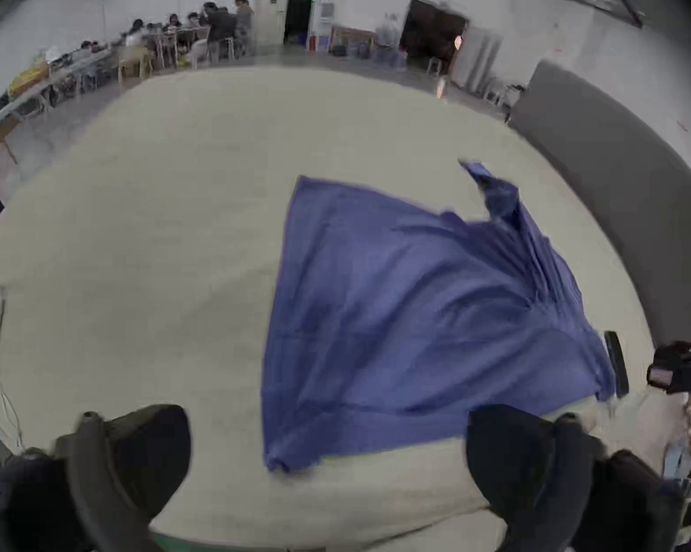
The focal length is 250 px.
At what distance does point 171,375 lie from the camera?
186 millimetres

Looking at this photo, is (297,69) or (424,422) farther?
(297,69)

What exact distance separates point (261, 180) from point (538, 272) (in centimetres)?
47.5

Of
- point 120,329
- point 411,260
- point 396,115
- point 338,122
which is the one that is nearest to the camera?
point 120,329

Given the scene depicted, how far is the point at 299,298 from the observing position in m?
0.26

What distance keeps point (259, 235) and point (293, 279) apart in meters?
0.08

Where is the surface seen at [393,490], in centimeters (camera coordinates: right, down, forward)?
(4.7, 19.0, 17.0)

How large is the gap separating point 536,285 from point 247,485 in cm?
46.1

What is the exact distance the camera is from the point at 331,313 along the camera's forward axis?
0.25m

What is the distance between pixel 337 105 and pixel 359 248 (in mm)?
549

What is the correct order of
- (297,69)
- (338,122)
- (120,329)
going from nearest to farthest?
(120,329)
(338,122)
(297,69)

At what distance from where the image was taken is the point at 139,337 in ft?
0.64

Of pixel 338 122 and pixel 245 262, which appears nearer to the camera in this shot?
pixel 245 262

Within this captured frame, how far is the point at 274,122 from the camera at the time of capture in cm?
49.0

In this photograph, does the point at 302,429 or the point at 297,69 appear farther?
the point at 297,69

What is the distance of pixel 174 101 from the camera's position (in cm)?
54.3

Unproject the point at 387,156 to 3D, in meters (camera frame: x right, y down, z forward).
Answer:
(0.087, -0.241, 0.473)

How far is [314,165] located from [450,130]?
55.7 centimetres

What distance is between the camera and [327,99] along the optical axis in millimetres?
639

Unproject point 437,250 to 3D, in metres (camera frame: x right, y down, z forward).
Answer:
(0.123, -0.035, 0.326)

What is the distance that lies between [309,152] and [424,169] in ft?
0.76

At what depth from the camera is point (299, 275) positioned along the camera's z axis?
0.27 metres

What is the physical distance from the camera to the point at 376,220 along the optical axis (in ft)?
1.11
